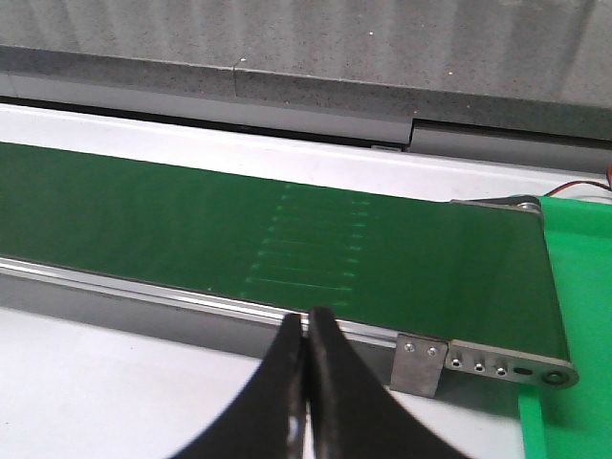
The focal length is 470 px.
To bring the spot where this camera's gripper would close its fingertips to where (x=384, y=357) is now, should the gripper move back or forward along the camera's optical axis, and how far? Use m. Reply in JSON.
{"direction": "forward", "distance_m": 0.227}

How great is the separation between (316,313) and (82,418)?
316mm

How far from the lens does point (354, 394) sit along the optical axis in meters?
0.076

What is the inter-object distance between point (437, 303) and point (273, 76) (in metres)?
0.351

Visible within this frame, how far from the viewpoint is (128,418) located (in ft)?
1.144

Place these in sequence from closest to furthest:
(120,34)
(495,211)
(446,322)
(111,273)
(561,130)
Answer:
(446,322)
(111,273)
(495,211)
(561,130)
(120,34)

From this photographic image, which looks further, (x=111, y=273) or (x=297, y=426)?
(x=111, y=273)

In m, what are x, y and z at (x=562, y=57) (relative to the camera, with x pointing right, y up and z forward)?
(0.331, 0.205, 0.606)

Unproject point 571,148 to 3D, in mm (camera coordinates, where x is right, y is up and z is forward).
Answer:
(318, 83, 563)

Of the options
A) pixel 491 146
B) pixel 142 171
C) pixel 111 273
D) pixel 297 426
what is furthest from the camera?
pixel 491 146

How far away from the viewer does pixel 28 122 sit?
68.2 cm

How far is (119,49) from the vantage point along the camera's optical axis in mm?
626

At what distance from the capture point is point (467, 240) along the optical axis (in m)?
0.387

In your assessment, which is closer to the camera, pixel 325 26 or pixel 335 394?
pixel 335 394

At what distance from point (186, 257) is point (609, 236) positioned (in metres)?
0.417

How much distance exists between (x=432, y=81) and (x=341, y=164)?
5.67 inches

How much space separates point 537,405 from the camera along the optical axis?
0.321m

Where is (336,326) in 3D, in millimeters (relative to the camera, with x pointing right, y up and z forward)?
(7, -23, 101)

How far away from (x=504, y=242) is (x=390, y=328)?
13.3 cm

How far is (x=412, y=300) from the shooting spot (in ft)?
1.121

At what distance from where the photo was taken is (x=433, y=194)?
54.6 centimetres

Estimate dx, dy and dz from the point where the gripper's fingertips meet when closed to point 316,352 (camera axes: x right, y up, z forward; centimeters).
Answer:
(0.0, 0.6, -2.5)

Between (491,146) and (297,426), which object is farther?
(491,146)

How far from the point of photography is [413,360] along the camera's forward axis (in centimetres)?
33.3

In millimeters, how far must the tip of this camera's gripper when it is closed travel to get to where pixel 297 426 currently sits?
46

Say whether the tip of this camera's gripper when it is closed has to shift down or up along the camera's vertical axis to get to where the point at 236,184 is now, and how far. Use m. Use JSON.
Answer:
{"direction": "up", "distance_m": 0.065}

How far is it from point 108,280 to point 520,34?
2.055 feet
